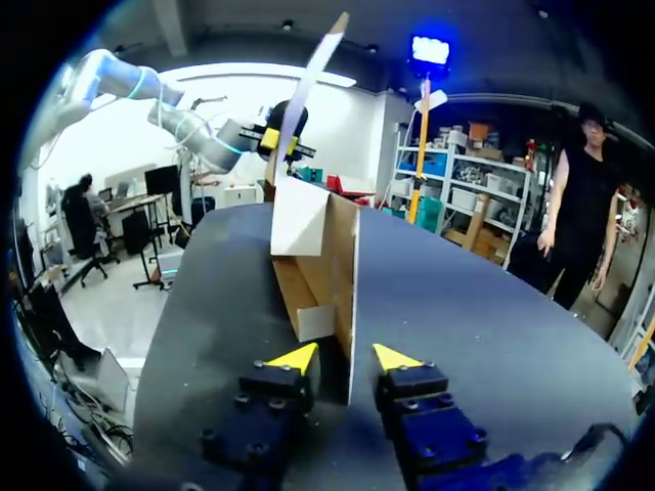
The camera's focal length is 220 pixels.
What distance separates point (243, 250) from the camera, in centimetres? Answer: 37.8 centimetres
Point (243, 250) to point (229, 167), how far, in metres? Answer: 0.261 metres
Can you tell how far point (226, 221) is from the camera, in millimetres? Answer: 542 millimetres
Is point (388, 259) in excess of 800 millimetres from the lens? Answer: No
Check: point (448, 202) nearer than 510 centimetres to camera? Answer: Yes
